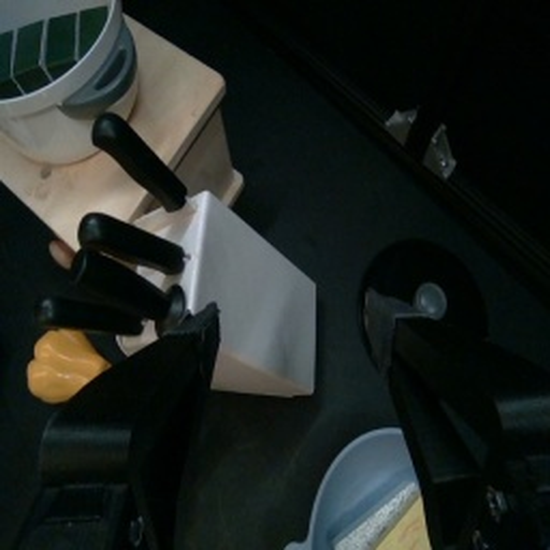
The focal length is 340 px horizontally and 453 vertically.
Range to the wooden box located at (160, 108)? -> That's 265 millimetres.
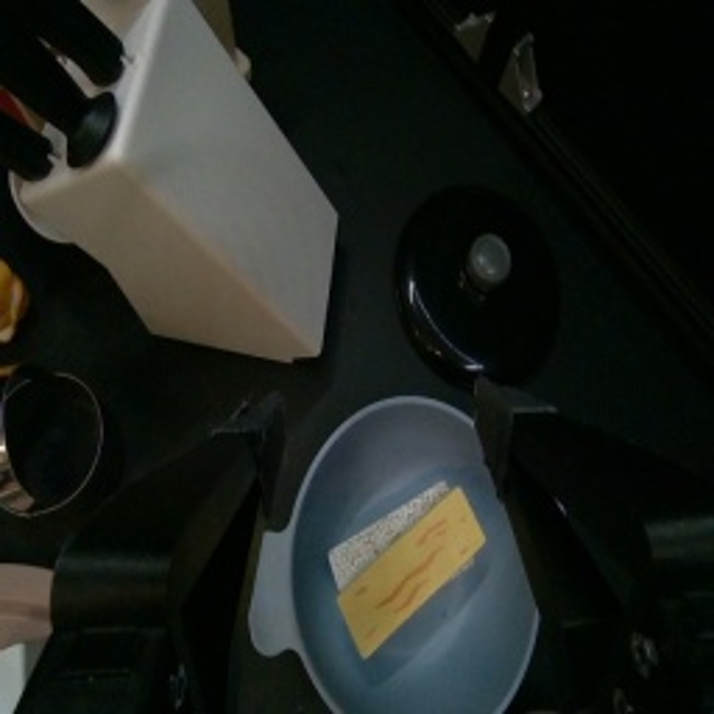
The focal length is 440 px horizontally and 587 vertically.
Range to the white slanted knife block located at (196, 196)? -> That's 182 millimetres.
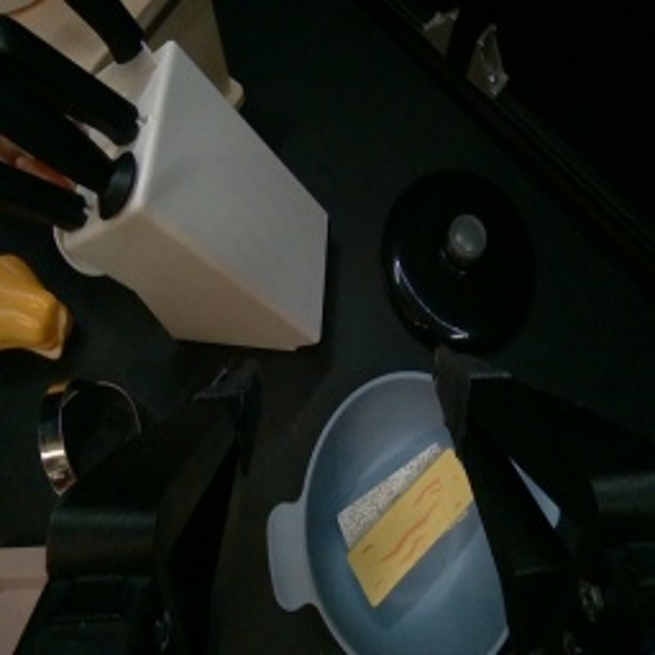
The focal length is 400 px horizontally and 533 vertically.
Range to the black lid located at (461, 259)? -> That's 282 millimetres.
